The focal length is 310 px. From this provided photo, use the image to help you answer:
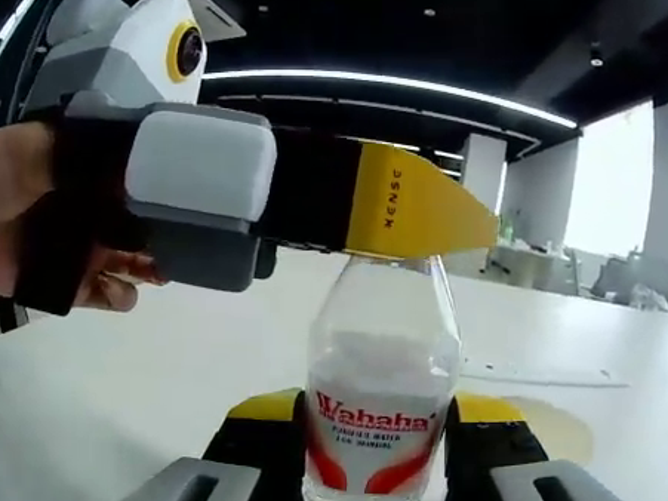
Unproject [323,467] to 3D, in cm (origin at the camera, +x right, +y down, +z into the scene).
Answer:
(-0.6, 7.2, 8.6)

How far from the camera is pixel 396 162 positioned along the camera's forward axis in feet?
0.235

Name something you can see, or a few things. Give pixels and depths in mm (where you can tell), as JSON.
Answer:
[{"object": "clear water bottle", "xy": [378, 384]}, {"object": "strip", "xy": [536, 372], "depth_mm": 314}, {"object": "white table", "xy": [62, 414]}]

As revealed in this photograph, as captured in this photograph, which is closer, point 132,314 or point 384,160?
point 384,160

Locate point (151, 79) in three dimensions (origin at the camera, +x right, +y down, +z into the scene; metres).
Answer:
(-0.065, -0.058, 0.083)

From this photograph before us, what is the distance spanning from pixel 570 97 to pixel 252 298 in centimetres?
421.2

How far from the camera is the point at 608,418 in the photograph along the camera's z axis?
19.7 centimetres

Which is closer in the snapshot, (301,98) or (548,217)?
(548,217)

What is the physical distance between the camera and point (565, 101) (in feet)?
9.297

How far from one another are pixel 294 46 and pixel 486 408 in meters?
3.835

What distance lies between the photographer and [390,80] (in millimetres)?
3470

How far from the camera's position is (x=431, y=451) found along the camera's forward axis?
0.085m

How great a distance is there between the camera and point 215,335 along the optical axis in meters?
0.327

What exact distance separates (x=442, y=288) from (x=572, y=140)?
5.090 metres

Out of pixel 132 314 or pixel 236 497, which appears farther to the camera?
pixel 132 314

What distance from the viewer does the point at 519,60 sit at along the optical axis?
7.927 feet

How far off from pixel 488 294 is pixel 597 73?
337.1 cm

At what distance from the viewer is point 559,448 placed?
0.173 meters
